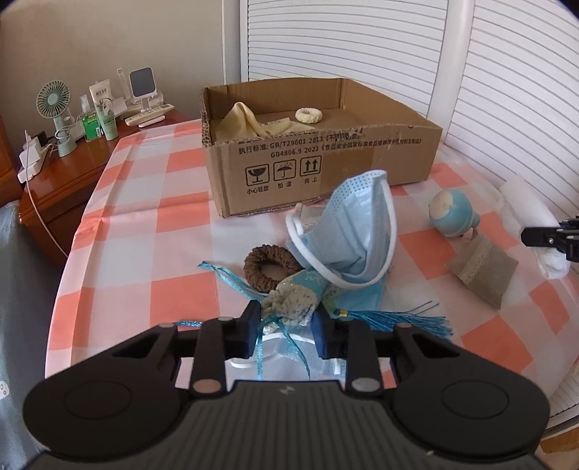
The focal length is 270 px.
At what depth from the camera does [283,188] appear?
9.57 inches

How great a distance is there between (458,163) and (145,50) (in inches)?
37.07

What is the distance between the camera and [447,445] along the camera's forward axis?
0.035 m

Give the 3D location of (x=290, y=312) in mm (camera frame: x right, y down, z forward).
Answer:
(2, 34, 129)

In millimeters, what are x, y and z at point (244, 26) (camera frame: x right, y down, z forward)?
(-149, -784, 734)

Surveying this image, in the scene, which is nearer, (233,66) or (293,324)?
(293,324)

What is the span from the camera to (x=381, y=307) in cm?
18.5

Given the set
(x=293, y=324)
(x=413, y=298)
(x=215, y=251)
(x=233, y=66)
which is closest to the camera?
(x=293, y=324)

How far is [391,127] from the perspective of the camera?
0.227 m

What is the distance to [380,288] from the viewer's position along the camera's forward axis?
0.187 meters

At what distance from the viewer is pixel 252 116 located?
0.326 metres

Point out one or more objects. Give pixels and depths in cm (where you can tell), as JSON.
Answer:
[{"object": "yellow cloth", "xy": [249, 123], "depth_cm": 32.5}, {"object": "small embroidered pouch", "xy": [295, 296], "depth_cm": 13.2}, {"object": "cream scrunchie", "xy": [307, 115], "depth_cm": 37.4}, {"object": "grey lace-trimmed sachet", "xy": [481, 267]}, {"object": "cardboard box", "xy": [325, 159], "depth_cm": 23.3}, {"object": "blue face mask", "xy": [356, 231]}]

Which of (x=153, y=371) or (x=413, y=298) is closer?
(x=153, y=371)

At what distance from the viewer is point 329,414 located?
50 millimetres

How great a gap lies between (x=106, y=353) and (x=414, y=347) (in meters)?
0.098

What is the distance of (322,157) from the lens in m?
0.231

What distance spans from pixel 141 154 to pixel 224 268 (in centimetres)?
26.7

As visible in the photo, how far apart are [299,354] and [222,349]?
0.251ft
